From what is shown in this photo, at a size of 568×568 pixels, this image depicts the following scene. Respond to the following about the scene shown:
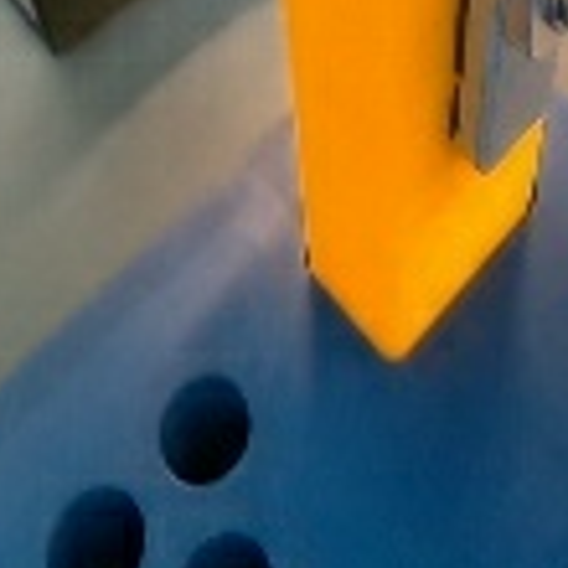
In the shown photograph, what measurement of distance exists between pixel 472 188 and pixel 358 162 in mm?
28

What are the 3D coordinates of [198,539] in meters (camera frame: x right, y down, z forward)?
(-0.016, 0.036, 0.160)

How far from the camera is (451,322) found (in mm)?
173

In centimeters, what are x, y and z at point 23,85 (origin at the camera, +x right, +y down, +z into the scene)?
(-8.7, -5.1, 28.4)

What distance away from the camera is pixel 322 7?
5.00 inches

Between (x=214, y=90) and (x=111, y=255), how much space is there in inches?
2.21

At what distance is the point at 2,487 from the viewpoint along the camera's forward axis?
0.553 ft

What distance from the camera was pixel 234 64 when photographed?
0.28m

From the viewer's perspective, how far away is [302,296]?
0.18 m

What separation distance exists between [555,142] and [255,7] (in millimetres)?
134

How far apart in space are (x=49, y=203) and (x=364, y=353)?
0.427 ft

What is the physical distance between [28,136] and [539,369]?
18.0cm

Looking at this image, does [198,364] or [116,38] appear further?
[116,38]

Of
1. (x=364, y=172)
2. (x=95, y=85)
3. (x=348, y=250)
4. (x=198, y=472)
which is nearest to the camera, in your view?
(x=364, y=172)

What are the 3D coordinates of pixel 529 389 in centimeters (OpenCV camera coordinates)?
(5.1, 1.7, 16.4)

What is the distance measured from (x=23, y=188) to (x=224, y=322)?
0.11 metres

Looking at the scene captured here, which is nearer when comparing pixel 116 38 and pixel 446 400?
pixel 446 400

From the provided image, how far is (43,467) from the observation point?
17.0 cm

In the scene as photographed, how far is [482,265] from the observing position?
17.8cm

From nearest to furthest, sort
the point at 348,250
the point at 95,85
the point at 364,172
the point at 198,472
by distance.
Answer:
1. the point at 364,172
2. the point at 348,250
3. the point at 198,472
4. the point at 95,85

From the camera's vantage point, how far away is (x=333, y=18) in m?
0.13

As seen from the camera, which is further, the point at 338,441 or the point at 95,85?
the point at 95,85

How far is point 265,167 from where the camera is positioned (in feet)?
0.64
